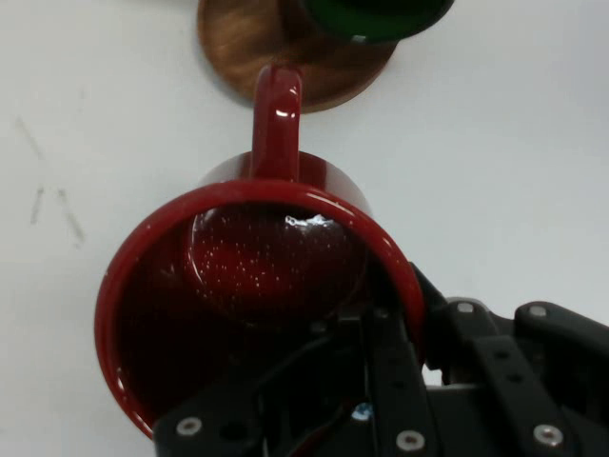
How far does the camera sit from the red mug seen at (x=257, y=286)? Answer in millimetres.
221 mm

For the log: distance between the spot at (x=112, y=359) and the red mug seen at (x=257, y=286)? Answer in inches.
2.6 in

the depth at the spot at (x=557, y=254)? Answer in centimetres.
37.7 cm

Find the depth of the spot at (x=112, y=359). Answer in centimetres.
16.7 cm

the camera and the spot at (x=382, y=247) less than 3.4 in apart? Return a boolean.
False

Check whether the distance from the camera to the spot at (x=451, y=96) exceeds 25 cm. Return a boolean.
True

